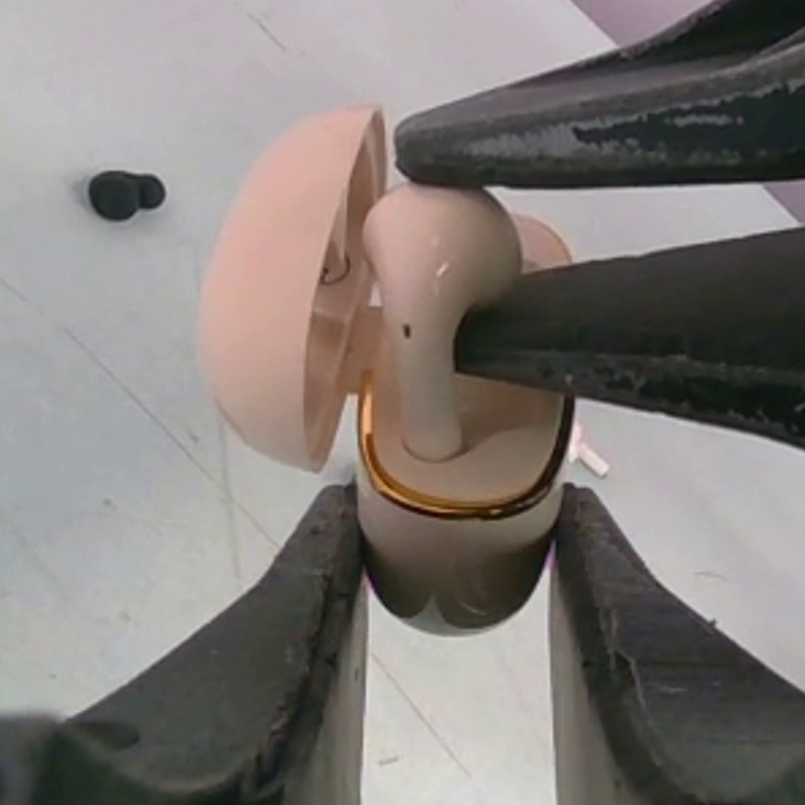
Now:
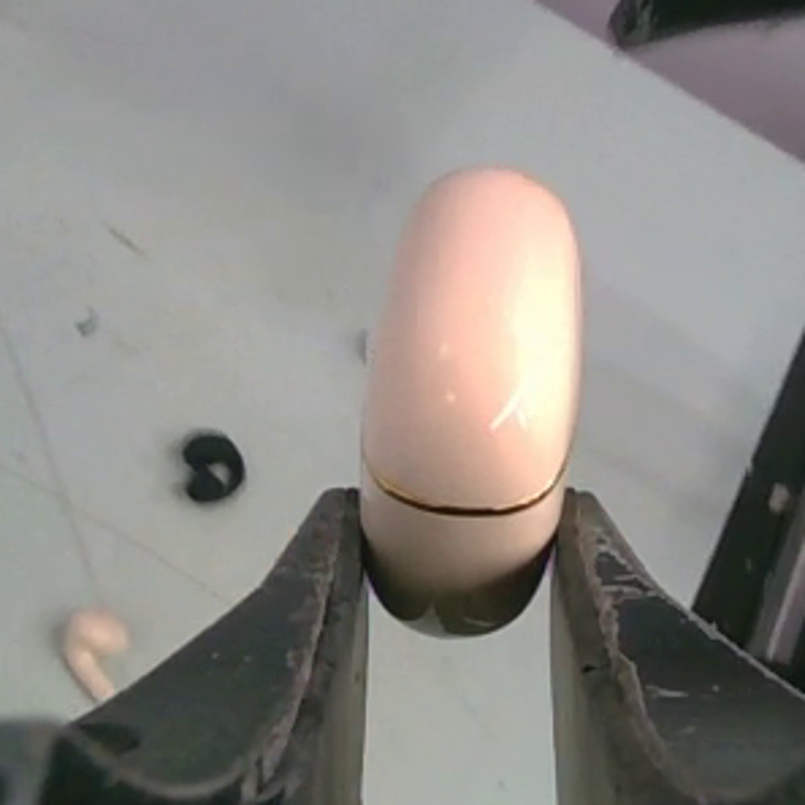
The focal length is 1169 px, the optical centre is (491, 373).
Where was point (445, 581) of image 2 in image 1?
moved
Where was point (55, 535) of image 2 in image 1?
[210, 521]
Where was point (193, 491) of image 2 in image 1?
hidden
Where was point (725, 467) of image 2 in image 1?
out of view
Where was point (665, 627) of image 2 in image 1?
on the gripper
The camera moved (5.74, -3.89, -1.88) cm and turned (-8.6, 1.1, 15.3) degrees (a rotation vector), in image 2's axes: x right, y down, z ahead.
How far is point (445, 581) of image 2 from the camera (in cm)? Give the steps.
Same point in image 1: it moved, so can't triangulate
Depth by eye: about 12.0 cm
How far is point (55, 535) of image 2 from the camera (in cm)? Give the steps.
Same point in image 1: (210, 521)
Lens distortion: small
Without the rotation = (210, 521) rotated by (8.6, -1.1, -15.3) degrees = (216, 418)
Shift in x = 216 - 55 = 161 px
Pixels from centre = 216 - 491 = -275 px
Depth = (focal length * move right - pixels from centre * move ahead) / shift = (1169 * 5.74 - (-275) * (-1.88)) / 161 = (6710.06 - 517) / 161 = 6193.06 / 161 = 38.5 cm
